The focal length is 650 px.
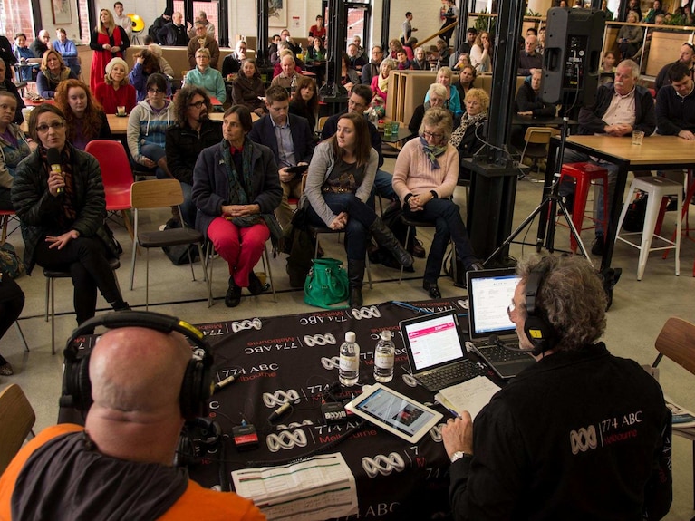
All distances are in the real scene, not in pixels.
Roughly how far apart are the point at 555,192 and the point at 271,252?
226 cm

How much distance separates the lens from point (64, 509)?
3.73 feet

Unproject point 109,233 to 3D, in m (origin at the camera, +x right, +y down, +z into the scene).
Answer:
(-1.86, -0.21, 5.10)

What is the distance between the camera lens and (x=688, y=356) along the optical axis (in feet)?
8.27

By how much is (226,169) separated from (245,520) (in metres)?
3.21

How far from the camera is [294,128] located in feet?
16.8

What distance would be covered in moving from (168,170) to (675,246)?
4040mm

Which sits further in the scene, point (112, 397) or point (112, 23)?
point (112, 23)

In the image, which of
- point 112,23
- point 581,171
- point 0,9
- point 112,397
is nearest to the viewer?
point 112,397

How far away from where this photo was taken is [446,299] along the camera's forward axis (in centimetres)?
294

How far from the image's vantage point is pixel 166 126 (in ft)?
17.8

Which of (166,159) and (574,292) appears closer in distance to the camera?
(574,292)

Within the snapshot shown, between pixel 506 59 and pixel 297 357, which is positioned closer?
pixel 297 357

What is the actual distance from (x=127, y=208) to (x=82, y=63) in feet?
32.5

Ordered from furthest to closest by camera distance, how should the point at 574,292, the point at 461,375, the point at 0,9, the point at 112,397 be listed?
1. the point at 0,9
2. the point at 461,375
3. the point at 574,292
4. the point at 112,397

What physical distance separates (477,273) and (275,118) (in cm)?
295

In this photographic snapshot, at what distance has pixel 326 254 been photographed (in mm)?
5123

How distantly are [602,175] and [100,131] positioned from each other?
4.03m

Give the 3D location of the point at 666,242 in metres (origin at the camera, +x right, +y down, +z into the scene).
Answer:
(2.79, -0.16, 5.64)

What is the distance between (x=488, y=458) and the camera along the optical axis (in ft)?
5.14

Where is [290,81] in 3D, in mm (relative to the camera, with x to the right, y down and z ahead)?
(-683, -2148, 7776)

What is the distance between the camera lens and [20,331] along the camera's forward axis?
3.62m

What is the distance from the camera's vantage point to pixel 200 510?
3.81ft
